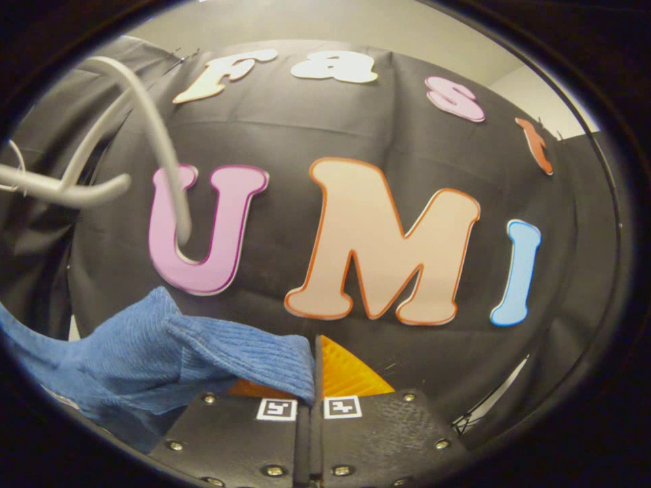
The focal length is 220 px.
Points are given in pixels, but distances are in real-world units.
line length the spot at (378, 302) to the spot at (391, 324) ... 0.060m
depth to the spot at (133, 208) ... 0.353m
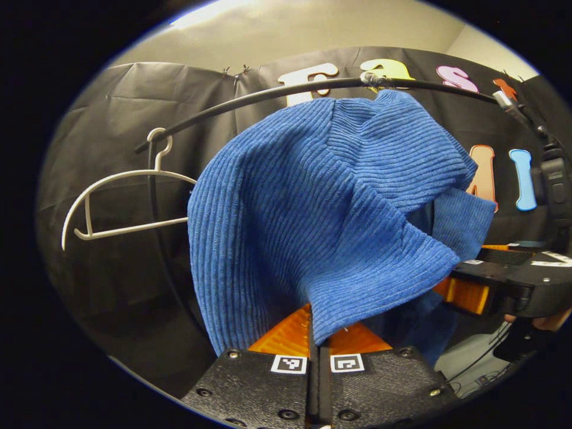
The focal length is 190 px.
line length the spot at (325, 83) to the black curved rail @ (270, 92) ... 0.071m
depth to the black curved rail @ (270, 92) ... 0.203m
